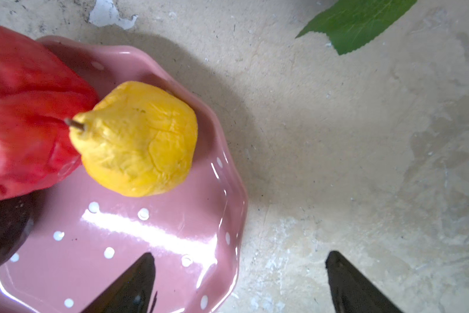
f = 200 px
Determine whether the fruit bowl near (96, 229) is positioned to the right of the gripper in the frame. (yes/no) no
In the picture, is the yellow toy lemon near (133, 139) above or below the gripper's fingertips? In the picture, the yellow toy lemon near (133, 139) is above the gripper's fingertips.
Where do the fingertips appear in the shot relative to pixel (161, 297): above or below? The fingertips appear above pixel (161, 297) in the shot.
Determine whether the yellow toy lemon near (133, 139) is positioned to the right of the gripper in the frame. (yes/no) no
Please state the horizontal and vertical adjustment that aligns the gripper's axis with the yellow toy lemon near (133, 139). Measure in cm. The gripper should go 4.2 centimetres left and 5.8 centimetres up.
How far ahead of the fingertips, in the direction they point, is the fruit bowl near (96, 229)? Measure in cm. Around 3.4 centimetres forward.
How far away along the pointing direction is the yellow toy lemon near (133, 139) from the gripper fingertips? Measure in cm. It's 0.8 centimetres.
